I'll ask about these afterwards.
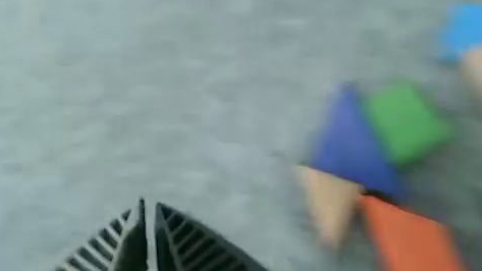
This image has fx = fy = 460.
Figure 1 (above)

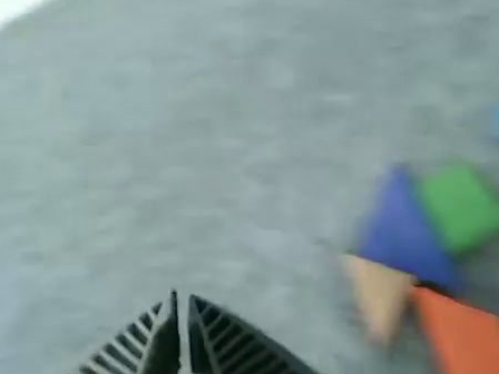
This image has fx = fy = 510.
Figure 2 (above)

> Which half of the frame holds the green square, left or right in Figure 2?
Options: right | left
right
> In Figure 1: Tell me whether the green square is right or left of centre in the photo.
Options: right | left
right
